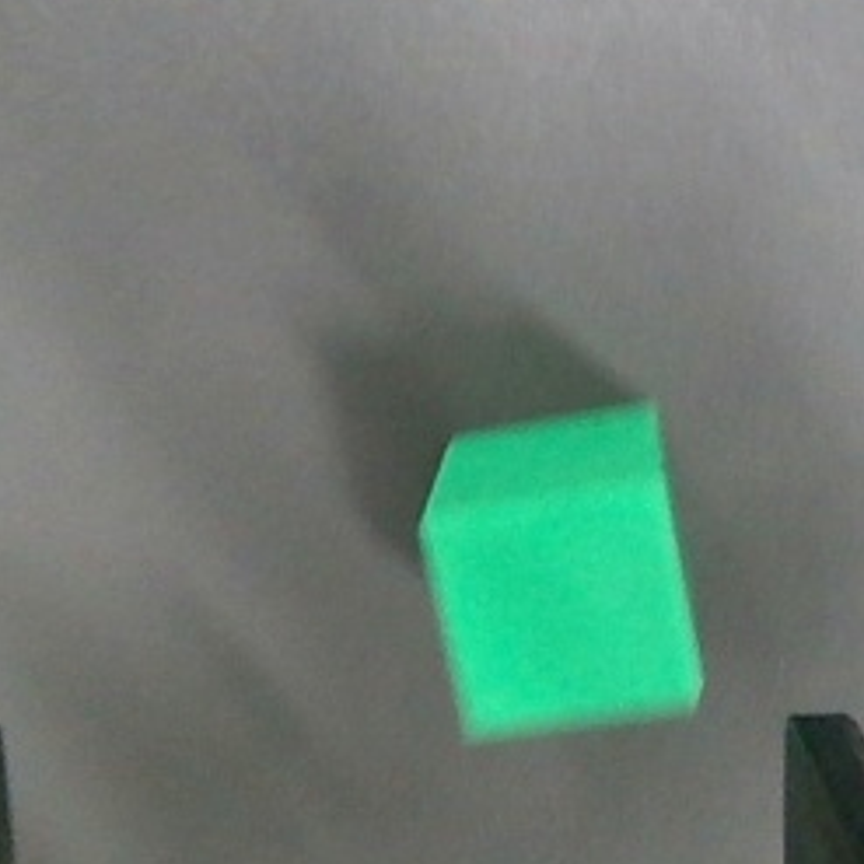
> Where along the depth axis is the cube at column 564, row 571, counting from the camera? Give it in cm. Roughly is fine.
19 centimeters.
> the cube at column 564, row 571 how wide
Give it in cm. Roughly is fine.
3 centimeters.
